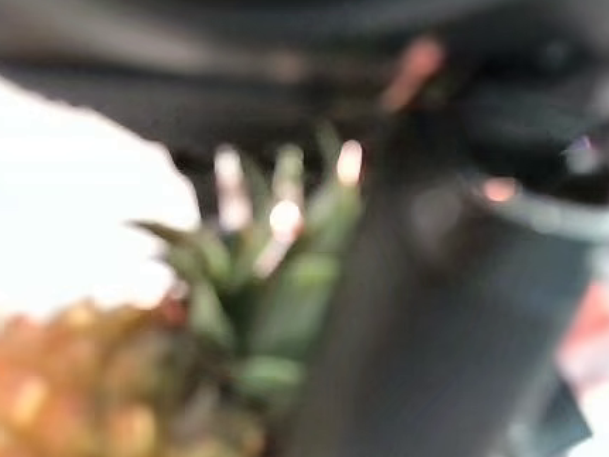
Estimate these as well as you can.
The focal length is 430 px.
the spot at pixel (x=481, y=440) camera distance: 59 millimetres
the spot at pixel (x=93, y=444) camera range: 85 millimetres
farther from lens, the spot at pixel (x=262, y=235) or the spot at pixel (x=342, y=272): the spot at pixel (x=262, y=235)
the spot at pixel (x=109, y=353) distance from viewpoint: 95 millimetres
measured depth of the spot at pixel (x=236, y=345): 99 millimetres
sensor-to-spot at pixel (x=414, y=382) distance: 57 millimetres
